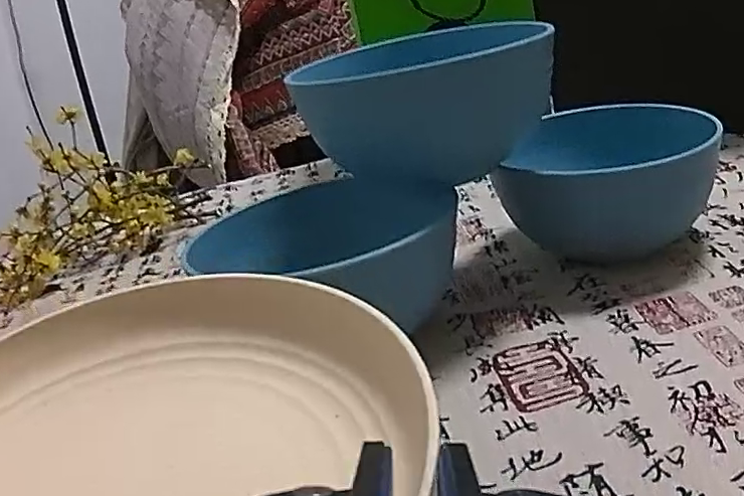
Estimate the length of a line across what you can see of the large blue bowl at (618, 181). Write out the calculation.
True size: about 12.9 cm
Edges: (494, 183), (713, 183)
Size in pixels = 713 - 494 = 219 px
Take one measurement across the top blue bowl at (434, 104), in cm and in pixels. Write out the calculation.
True size: about 12.8 cm
Edges: (314, 138), (550, 82)
Size in pixels = sqrt((550 - 314)^2 + (138 - 82)^2) = 243 px
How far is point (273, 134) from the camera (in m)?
1.28
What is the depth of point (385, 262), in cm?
34.5
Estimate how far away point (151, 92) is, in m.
1.22
